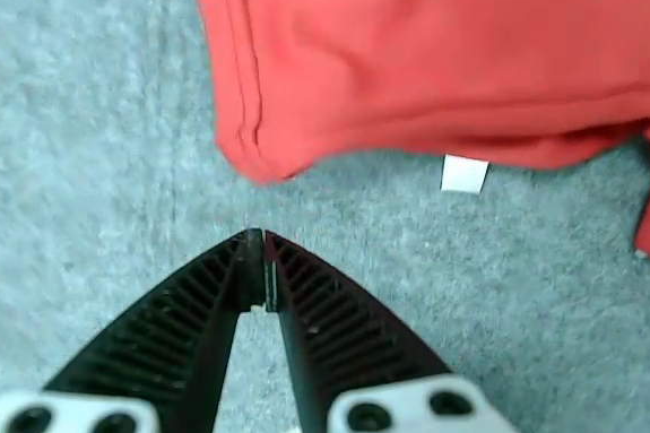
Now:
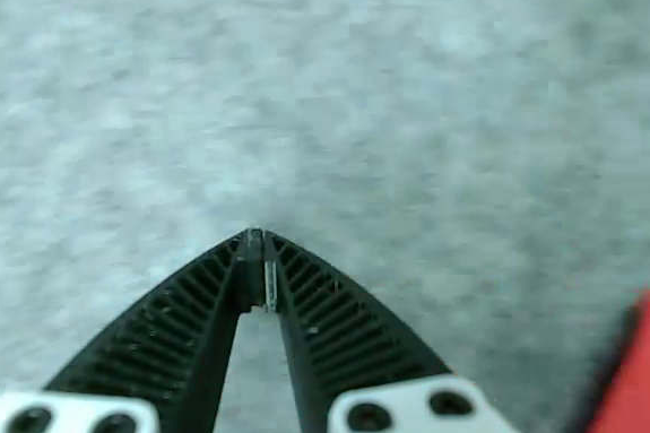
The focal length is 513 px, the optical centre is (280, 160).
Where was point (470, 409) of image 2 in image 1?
on the gripper
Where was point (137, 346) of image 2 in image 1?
on the gripper
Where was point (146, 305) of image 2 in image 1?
on the gripper
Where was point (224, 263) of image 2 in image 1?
on the gripper
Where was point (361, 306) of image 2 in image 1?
on the gripper
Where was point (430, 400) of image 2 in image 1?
on the gripper
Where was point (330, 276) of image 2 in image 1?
on the gripper
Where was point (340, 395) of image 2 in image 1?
on the gripper
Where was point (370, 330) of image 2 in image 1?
on the gripper
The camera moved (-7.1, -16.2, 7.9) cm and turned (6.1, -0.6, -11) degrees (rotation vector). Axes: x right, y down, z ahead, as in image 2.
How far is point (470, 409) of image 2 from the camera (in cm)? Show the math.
In image 1: it moves with the camera, so can't triangulate
Depth ≈ 7.5 cm
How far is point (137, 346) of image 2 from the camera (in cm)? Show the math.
In image 1: it moves with the camera, so can't triangulate
Depth ≈ 8.9 cm
